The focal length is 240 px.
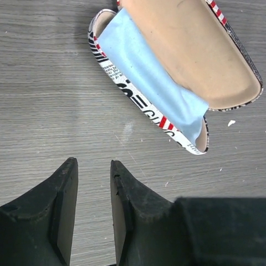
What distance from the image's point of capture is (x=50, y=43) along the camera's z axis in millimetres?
191

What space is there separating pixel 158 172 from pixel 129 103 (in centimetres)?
9.4

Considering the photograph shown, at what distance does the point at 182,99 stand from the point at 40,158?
14.8cm

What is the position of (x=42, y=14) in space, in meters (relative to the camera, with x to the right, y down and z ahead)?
(-0.072, -0.094, 0.181)

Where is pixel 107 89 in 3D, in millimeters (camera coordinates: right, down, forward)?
(-24, -41, 225)

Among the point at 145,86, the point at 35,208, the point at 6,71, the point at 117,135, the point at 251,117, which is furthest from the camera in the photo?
the point at 251,117

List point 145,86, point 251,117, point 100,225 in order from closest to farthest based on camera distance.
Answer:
point 145,86 < point 100,225 < point 251,117

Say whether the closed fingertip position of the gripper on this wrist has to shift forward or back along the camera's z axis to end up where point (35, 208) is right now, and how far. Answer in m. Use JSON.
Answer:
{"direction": "back", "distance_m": 0.078}

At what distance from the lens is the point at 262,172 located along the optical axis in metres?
0.36

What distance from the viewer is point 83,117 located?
0.23m

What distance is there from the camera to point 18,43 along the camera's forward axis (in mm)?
180

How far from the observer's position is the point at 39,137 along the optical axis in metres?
0.21

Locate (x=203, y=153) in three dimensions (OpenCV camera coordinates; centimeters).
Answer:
(6.5, 1.9, 23.8)

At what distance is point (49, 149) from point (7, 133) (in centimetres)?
4.0

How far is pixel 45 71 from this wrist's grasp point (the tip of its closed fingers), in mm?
100

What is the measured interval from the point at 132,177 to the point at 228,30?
14.8 cm

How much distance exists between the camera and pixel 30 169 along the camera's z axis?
22.0cm

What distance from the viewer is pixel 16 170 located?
0.704ft

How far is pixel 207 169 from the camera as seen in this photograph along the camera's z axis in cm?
31.6

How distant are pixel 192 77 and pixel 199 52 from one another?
2.6cm

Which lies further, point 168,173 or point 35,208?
point 168,173

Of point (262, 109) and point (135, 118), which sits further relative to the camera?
point (262, 109)

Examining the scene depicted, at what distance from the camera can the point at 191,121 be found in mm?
249

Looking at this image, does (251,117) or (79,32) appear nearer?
(79,32)

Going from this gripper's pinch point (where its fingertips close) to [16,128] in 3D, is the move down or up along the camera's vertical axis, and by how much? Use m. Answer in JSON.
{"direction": "up", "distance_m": 0.023}

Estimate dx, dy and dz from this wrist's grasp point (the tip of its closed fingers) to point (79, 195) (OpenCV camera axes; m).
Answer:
(-0.033, 0.049, 0.105)

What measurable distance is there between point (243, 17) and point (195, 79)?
0.277ft
